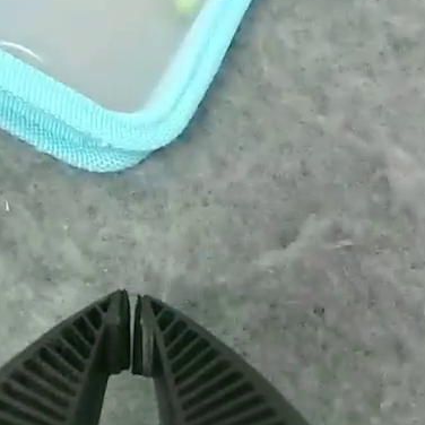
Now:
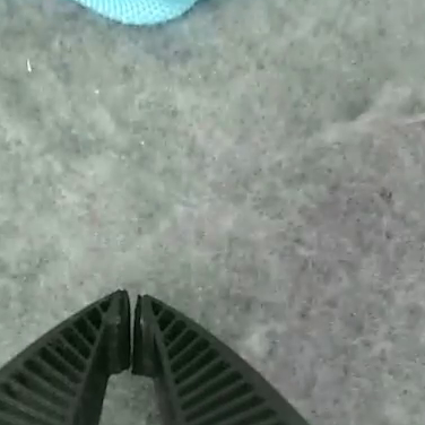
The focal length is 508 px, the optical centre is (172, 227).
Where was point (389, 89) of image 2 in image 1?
[313, 222]
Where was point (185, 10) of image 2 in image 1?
[141, 160]
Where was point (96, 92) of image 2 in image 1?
[65, 227]
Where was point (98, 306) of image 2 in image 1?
on the gripper
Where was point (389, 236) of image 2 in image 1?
[324, 348]
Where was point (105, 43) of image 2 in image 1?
[73, 187]
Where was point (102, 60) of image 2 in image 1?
[71, 200]
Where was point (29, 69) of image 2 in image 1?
[7, 209]
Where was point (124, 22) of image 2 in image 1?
[90, 170]
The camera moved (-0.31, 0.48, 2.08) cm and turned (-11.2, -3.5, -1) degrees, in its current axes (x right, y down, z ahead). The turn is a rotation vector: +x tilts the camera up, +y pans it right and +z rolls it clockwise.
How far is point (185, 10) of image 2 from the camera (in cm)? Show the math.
Match in image 1: (141, 160)
Lens distortion: small
With the camera's turn undone = (141, 160) rotated by (11.2, 3.5, 1) degrees = (174, 55)
Parallax in y = 55 - 10 = 45 px
Pixels from centre = 55 - 227 = -172 px
Depth = (focal length * move down - pixels from centre * move ahead) / parallax = (508 * 0.48 - (-172) * 2.08) / 45 = (243.84 - (-357.76)) / 45 = 601.6 / 45 = 13.4 cm
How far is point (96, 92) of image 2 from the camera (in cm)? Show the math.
Match in image 1: (65, 227)
Lens distortion: small
With the camera's turn undone = (65, 227) rotated by (11.2, 3.5, 1) degrees = (96, 125)
Parallax in y = 125 - 92 = 33 px
Pixels from centre = 125 - 227 = -102 px
Depth = (focal length * move down - pixels from centre * move ahead) / parallax = (508 * 0.48 - (-102) * 2.08) / 33 = (243.84 - (-212.16)) / 33 = 456 / 33 = 13.8 cm
